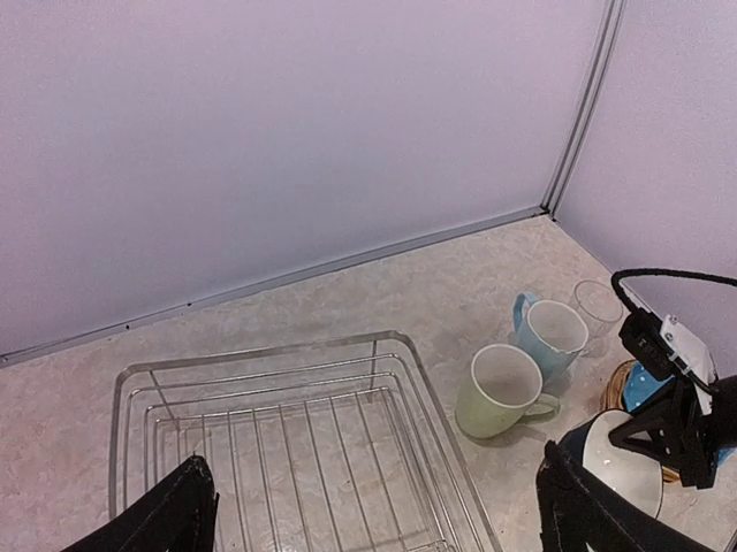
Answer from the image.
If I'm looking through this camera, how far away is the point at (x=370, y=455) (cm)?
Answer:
I'd estimate 42.8 cm.
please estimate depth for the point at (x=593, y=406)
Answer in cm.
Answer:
Around 49.1 cm.
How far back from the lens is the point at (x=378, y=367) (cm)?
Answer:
52.0 cm or so.
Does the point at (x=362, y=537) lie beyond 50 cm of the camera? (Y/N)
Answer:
N
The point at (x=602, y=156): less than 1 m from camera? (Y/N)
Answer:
Y
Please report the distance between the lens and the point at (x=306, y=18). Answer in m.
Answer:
Roughly 0.392 m.
